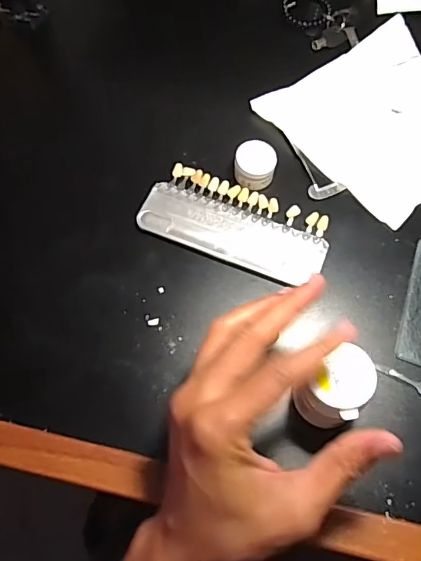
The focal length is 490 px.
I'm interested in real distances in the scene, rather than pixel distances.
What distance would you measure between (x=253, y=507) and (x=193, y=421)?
5.1 cm

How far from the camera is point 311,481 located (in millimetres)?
257

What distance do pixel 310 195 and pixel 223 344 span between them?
183 mm

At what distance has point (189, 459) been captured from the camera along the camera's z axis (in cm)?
25.4

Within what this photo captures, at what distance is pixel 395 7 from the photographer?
1.575 feet

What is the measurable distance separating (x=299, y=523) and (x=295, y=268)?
0.180m

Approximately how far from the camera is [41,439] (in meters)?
0.341

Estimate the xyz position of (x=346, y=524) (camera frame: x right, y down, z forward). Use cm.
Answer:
(8.3, 14.7, 31.3)

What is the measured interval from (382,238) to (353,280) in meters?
0.047

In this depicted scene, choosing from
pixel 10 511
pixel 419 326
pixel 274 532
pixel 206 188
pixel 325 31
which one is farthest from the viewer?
pixel 10 511

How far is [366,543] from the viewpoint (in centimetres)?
30.9

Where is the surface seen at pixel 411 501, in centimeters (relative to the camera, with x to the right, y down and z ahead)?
(12.7, 13.8, 32.0)

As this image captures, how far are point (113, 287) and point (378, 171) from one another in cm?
24.3

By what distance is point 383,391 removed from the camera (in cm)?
34.7

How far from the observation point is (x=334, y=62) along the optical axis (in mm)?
461

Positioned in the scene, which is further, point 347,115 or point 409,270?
point 347,115

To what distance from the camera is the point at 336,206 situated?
0.405m

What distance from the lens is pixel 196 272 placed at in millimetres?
382

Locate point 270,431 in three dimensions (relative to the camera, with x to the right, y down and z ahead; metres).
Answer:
(0.041, 0.099, 0.341)

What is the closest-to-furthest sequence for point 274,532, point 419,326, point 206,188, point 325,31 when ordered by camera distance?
point 274,532
point 419,326
point 206,188
point 325,31

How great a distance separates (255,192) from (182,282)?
3.82 inches

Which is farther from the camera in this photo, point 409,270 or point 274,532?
point 409,270

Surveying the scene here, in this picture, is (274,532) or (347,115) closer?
(274,532)
